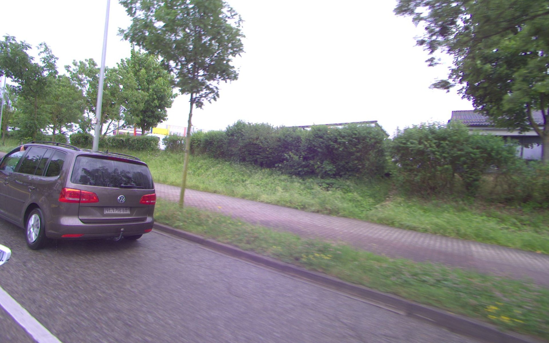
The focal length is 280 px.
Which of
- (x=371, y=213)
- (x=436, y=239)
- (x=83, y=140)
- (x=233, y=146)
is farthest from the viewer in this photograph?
(x=83, y=140)

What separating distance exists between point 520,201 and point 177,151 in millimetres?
22098

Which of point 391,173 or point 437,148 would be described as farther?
point 391,173

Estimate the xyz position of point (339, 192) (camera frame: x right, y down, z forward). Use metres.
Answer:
(3.05, 0.61, 13.50)

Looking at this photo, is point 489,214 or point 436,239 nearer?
point 436,239

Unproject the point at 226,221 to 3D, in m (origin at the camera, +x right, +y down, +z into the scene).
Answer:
(-1.24, 1.01, 7.08)

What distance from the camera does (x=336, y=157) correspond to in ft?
49.5

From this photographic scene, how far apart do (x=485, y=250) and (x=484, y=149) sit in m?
5.37

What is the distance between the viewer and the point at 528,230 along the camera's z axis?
865 cm

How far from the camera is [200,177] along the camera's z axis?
58.5ft

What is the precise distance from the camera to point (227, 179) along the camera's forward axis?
17.0 meters

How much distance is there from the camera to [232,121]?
19.1 m

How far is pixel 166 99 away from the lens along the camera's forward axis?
28.9 m

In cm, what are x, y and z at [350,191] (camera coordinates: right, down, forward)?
(370, 57, 1392)

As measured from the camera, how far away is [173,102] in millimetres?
30670

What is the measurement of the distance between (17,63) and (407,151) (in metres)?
17.2

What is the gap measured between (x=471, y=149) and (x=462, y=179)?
1387 mm

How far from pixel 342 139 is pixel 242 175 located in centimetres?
655

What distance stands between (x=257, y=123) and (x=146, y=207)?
15.1 m

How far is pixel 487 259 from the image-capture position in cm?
679

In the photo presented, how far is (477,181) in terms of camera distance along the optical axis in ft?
39.6

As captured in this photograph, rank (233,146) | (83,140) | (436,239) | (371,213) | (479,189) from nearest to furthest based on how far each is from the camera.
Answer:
(436,239) → (371,213) → (479,189) → (233,146) → (83,140)
